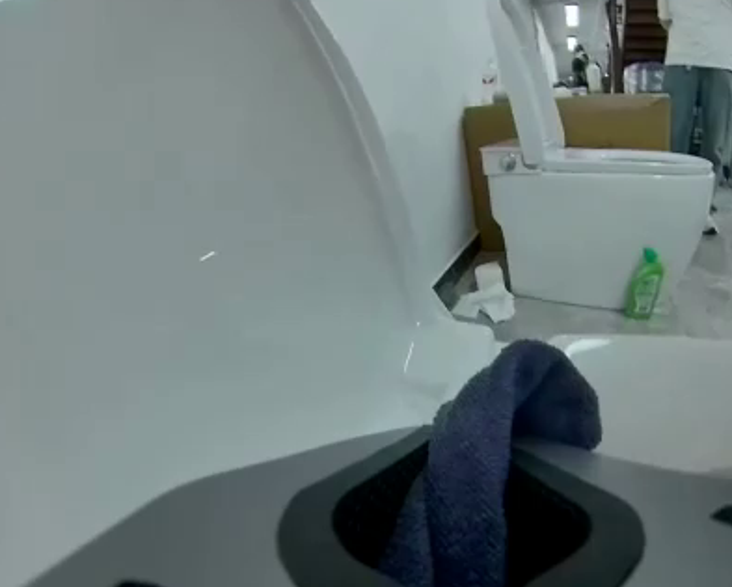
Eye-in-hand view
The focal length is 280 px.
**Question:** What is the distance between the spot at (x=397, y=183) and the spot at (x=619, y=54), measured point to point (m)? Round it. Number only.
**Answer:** 4.37

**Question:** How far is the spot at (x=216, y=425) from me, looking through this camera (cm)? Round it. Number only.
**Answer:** 10

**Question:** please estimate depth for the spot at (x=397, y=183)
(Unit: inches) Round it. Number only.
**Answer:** 7

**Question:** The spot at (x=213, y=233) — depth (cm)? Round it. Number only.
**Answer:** 11

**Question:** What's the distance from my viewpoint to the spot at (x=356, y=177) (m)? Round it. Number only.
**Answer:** 0.16

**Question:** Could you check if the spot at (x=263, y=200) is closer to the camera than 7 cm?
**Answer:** No.

